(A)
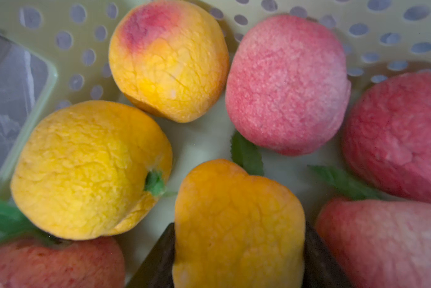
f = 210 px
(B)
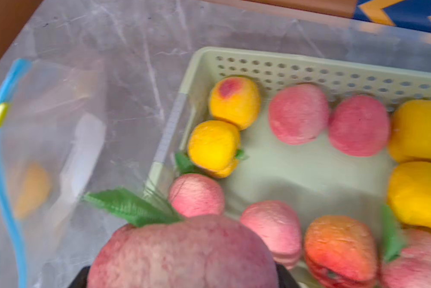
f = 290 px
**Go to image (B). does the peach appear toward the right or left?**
Right

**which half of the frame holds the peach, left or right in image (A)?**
Right

